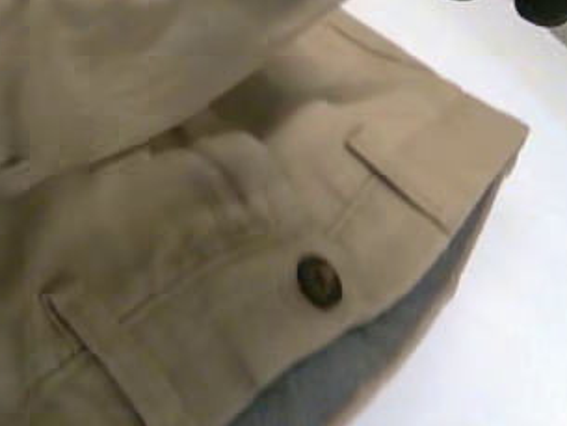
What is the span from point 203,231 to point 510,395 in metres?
0.144

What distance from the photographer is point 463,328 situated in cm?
31.7

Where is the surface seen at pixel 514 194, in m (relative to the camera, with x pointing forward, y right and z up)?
(0.422, 0.131, 0.011)

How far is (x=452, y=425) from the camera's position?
0.276 metres

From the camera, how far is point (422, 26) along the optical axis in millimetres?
543

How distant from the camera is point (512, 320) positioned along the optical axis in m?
0.337

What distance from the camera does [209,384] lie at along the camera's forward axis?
0.222m

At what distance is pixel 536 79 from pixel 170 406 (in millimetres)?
469

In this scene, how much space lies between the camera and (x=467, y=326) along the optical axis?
1.047 ft

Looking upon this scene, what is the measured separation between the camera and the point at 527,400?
12.02 inches

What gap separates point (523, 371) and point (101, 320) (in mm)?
184

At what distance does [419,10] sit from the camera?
0.563 m

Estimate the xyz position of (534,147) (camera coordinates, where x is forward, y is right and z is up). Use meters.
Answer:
(0.481, 0.164, 0.043)

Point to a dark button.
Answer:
(318,281)
